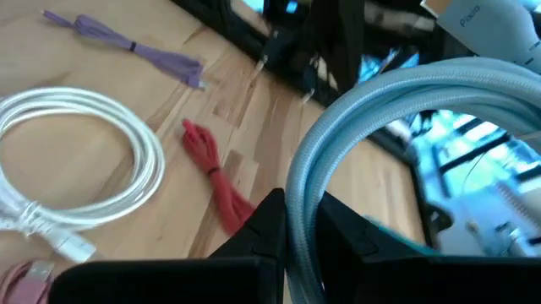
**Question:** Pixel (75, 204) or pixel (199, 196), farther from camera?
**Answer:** Farther: pixel (199, 196)

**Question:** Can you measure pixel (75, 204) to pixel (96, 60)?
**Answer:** It's about 176 millimetres.

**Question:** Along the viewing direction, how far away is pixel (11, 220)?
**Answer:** Somewhere near 188 millimetres.

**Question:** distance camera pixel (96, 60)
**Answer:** It's about 312 millimetres away.

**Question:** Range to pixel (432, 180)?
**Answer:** Maybe 2735 millimetres.

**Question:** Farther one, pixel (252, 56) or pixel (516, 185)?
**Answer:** The farther one is pixel (516, 185).

